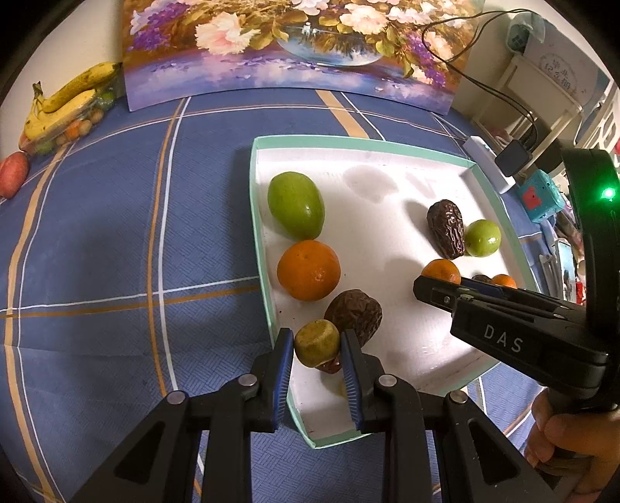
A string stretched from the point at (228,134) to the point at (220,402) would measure 248 mm.
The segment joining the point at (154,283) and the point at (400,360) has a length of 189 mm.
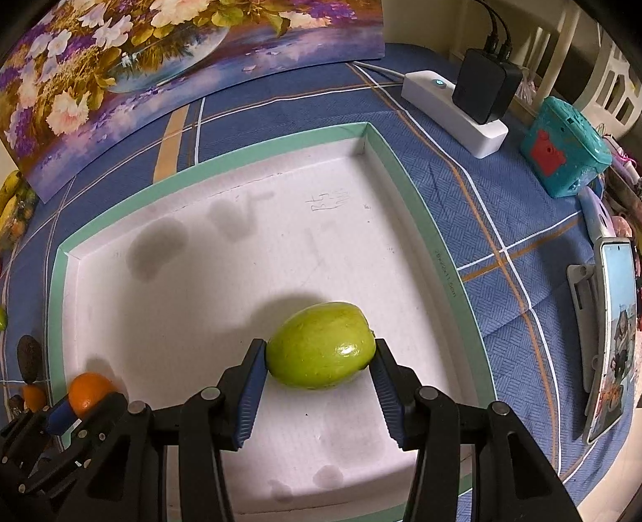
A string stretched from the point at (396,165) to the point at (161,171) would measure 197 mm.
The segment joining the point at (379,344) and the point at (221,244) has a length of 118 mm.
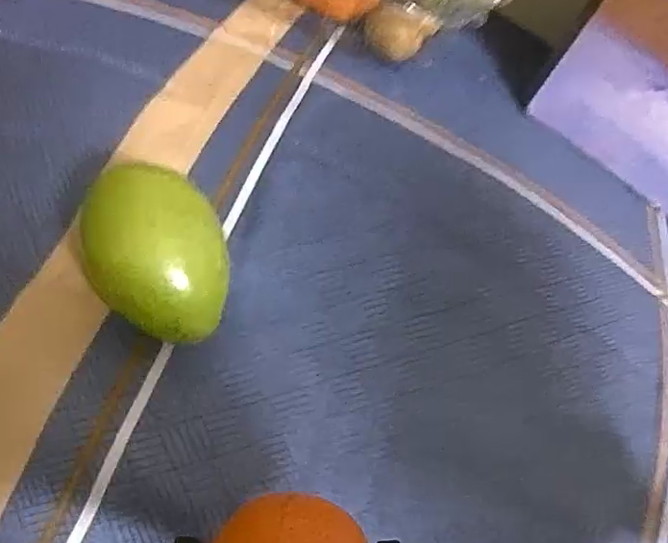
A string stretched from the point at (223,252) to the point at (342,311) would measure 47 mm.
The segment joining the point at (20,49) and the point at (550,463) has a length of 253 mm.
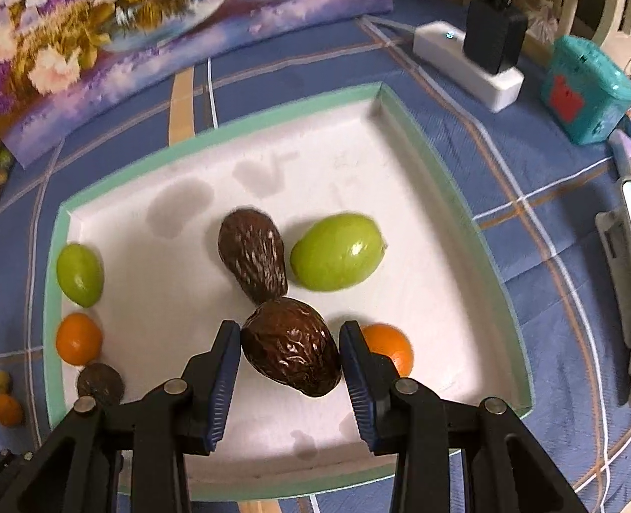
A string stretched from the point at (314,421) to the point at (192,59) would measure 388 mm.
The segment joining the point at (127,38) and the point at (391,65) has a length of 304 mm.
